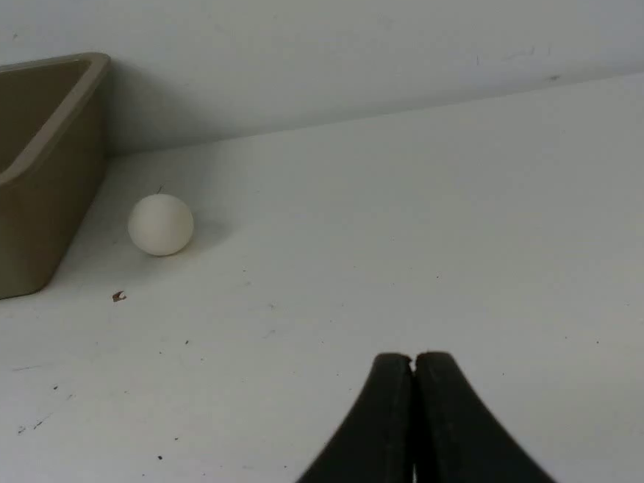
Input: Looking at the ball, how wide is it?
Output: 3.8 centimeters
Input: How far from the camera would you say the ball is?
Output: 39.6 centimeters
